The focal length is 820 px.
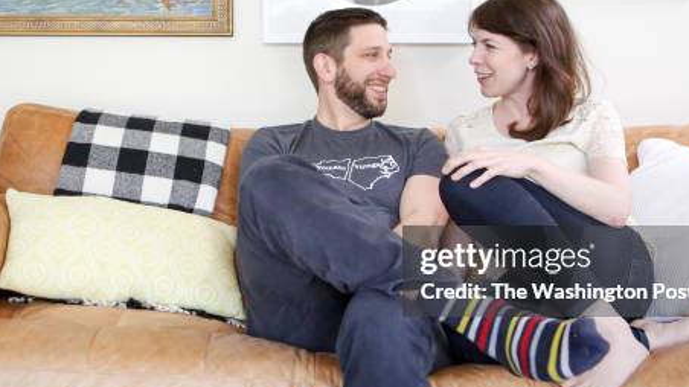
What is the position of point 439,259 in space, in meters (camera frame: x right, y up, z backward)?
(0.18, -0.13, -1.55)

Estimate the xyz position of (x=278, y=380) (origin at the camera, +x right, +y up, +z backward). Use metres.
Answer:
(-0.12, -0.35, -1.53)

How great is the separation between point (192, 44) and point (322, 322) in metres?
1.22

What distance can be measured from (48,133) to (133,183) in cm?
30

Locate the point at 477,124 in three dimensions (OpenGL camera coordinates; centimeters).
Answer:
(33, 17, -203)

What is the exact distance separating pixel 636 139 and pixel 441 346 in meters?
1.03

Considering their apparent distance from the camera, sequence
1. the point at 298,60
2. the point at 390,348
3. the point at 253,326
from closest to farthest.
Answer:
the point at 390,348 < the point at 253,326 < the point at 298,60

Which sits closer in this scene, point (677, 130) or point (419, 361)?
point (419, 361)

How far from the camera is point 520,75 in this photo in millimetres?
1952

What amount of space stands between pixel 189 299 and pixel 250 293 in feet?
0.78

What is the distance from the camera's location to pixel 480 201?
5.30 ft

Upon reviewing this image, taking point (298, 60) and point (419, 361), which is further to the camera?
point (298, 60)

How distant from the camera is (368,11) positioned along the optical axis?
86.0 inches

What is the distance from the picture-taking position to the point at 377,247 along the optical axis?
1.47 metres

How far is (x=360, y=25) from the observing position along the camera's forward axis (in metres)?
2.15

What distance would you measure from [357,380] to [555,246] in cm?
48

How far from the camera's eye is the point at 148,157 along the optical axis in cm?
216

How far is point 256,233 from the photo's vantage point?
1.57 meters

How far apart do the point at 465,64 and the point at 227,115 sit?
2.47ft

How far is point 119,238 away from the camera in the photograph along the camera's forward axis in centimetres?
185

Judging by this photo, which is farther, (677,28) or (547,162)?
(677,28)

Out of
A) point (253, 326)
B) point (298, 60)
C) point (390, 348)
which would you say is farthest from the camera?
point (298, 60)

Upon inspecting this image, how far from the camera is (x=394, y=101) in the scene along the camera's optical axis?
253 centimetres
